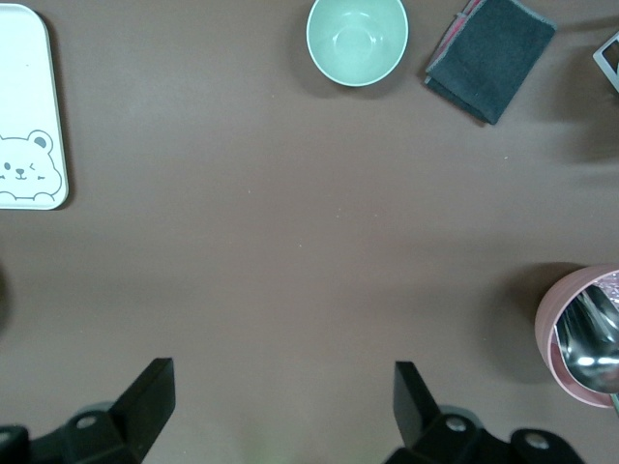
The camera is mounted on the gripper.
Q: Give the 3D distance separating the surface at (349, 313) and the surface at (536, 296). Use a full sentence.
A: The vector from the surface at (349, 313) to the surface at (536, 296) has a length of 278 millimetres.
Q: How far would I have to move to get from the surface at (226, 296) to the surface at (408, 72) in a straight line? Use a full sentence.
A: The segment joining the surface at (226, 296) and the surface at (408, 72) has a length of 406 millimetres.
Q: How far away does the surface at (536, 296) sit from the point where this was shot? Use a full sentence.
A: From the lens, the surface at (536, 296) is about 551 millimetres away.
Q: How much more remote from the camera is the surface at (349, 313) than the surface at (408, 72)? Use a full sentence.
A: In this image, the surface at (349, 313) is behind the surface at (408, 72) by roughly 74 millimetres.
